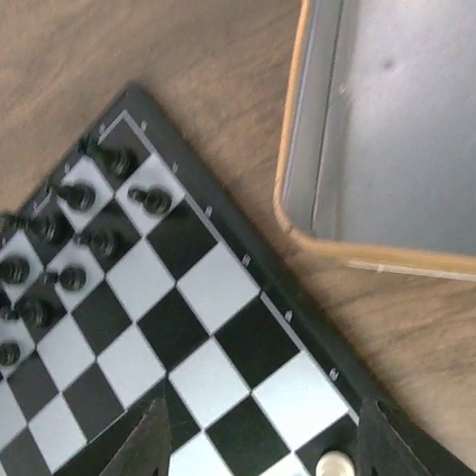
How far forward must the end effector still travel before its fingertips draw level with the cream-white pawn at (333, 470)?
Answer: 55 mm.
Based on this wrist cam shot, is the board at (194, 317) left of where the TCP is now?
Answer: Yep.
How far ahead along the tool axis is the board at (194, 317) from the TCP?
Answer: 112 mm.
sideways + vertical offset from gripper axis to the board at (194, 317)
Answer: Left: 33 mm, then down: 40 mm.
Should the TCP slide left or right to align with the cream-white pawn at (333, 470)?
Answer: Right.
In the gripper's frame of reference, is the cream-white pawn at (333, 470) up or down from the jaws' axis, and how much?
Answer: Down: 78 mm.
